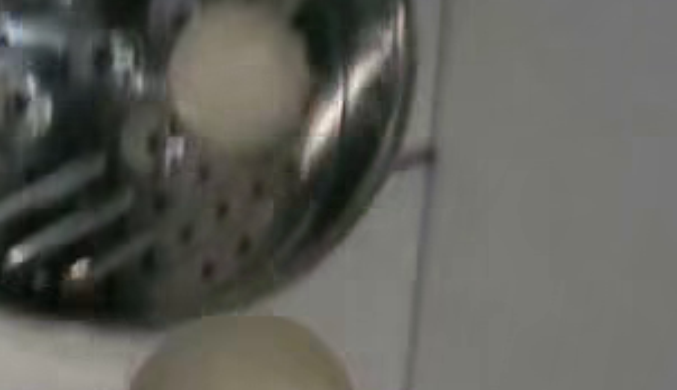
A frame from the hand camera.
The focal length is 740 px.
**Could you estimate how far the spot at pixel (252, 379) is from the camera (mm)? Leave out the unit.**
212

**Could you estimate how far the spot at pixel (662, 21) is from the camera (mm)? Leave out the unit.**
476

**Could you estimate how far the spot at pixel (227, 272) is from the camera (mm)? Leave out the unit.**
398

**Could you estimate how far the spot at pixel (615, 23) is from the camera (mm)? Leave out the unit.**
513

